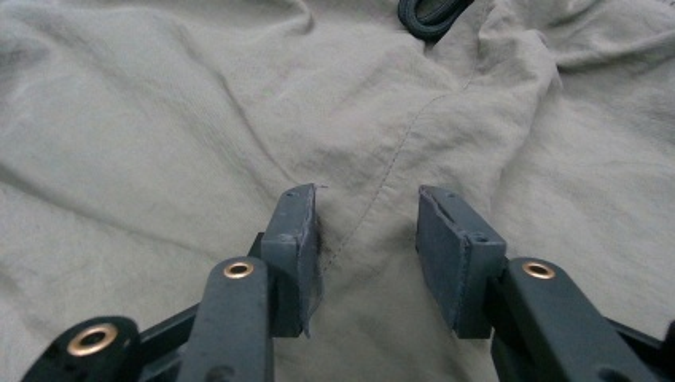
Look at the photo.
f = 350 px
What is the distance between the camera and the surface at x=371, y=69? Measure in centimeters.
~14.8 centimeters
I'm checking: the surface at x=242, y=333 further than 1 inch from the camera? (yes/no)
yes
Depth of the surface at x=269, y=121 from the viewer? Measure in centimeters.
~13.5 centimeters
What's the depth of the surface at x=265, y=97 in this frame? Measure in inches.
~5.7 inches
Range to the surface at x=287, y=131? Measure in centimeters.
~13.2 centimeters
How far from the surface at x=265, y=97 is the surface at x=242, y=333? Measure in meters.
~0.110 meters
